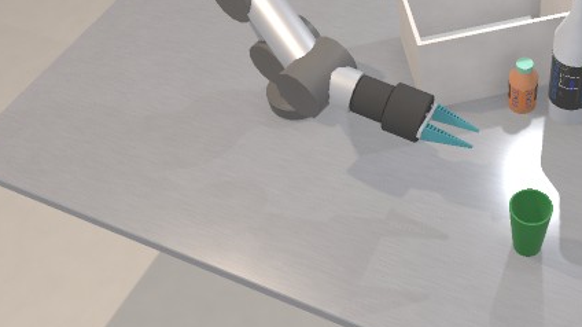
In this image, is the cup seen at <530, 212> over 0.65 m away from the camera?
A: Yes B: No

A: Yes

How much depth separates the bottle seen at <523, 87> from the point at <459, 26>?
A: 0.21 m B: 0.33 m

A: 0.21 m

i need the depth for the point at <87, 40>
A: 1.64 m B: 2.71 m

A: 1.64 m

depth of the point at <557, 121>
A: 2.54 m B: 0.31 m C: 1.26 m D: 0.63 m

C: 1.26 m

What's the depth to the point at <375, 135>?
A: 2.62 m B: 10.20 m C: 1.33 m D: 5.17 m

C: 1.33 m

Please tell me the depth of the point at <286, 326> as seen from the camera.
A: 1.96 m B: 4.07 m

A: 1.96 m

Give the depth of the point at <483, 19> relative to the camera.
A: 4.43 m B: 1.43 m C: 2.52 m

B: 1.43 m

